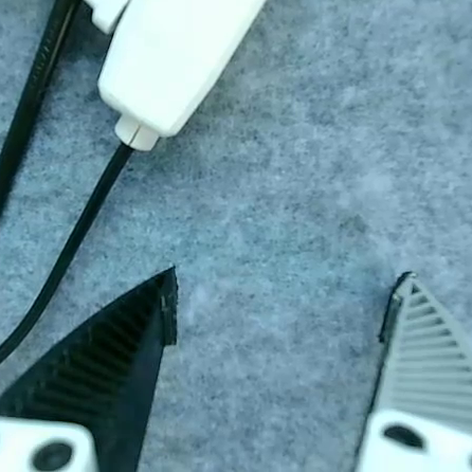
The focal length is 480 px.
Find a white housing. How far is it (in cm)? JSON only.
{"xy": [181, 38], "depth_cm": 8.6}
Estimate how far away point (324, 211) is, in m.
0.119
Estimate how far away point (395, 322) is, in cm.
10.6
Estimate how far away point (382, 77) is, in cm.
11.3
